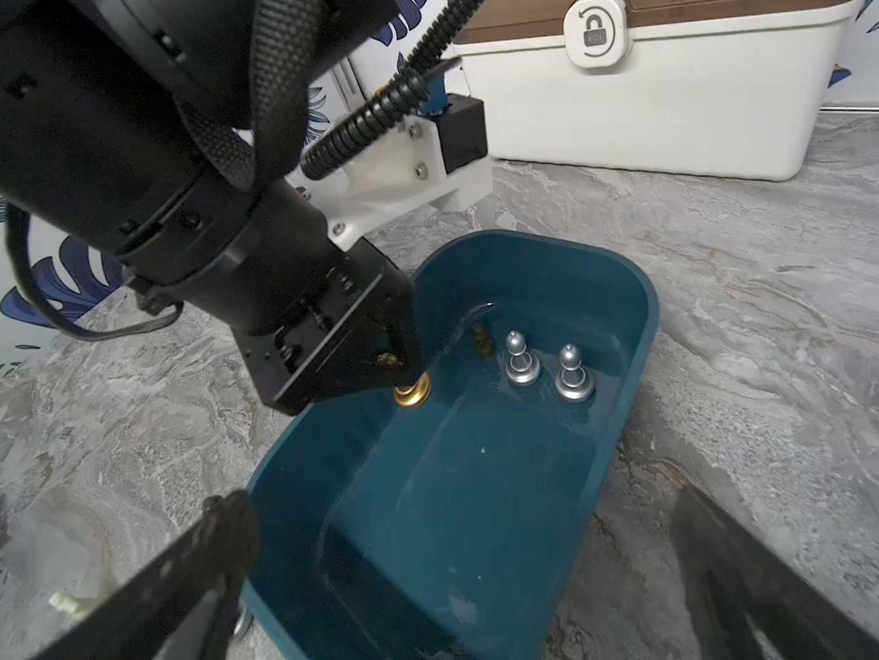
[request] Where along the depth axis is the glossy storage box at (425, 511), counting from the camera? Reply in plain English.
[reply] It's 10.0 inches away.
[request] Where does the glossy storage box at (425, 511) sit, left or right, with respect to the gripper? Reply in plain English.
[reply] My answer: left.
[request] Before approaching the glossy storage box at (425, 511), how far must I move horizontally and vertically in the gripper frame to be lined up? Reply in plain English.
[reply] Move 1.1 inches left and 5.7 inches down.
